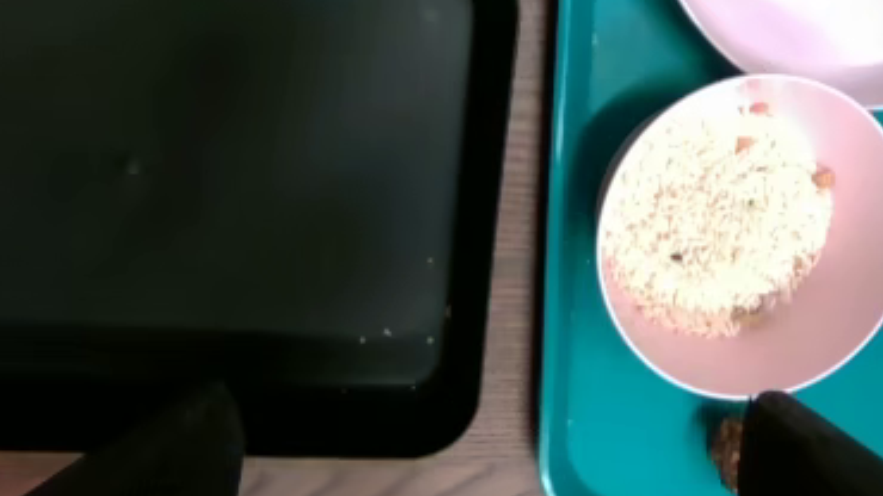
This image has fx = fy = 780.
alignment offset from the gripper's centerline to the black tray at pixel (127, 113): Left: 0.134 meters, down: 0.041 meters.
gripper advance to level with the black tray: 0.190 meters.
